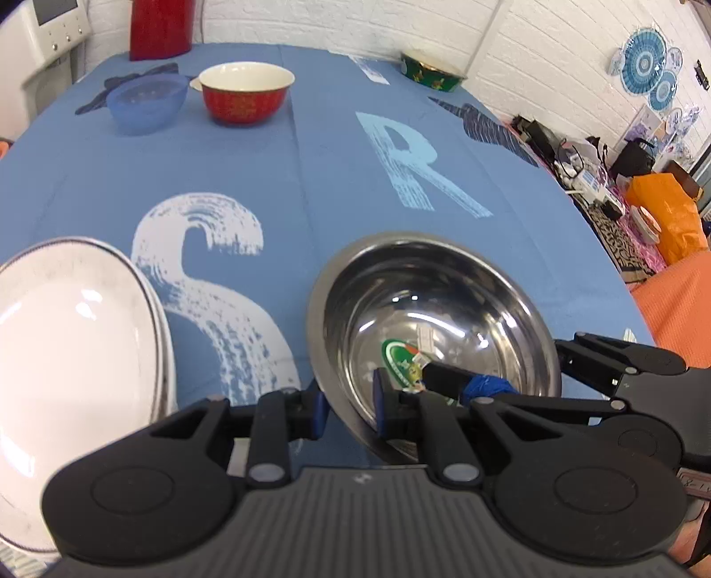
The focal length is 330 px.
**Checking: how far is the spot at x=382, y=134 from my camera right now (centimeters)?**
Around 39.1 centimetres.

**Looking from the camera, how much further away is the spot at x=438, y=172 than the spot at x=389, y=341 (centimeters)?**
Around 17.6 centimetres.

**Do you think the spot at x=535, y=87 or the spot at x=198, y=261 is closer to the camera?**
The spot at x=198, y=261.

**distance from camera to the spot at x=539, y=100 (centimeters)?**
Around 82.2 centimetres.

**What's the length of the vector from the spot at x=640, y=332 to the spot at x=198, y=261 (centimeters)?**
Around 51.2 centimetres.

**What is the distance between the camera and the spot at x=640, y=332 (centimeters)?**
Around 33.8 centimetres.

